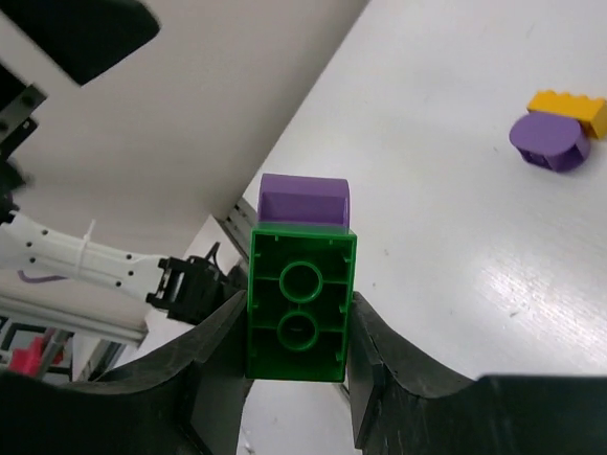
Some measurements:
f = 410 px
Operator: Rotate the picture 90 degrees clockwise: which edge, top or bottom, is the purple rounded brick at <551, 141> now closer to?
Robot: Bottom
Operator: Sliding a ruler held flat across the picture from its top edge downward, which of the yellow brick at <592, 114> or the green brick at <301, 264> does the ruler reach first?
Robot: The yellow brick
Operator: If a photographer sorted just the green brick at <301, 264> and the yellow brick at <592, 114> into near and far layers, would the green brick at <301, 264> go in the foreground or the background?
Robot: The foreground
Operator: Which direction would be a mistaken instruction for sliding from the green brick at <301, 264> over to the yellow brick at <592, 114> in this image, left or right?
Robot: Left
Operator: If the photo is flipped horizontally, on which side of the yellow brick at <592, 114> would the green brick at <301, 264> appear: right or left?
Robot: Right
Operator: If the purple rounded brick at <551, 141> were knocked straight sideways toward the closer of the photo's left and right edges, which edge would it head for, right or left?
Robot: Right
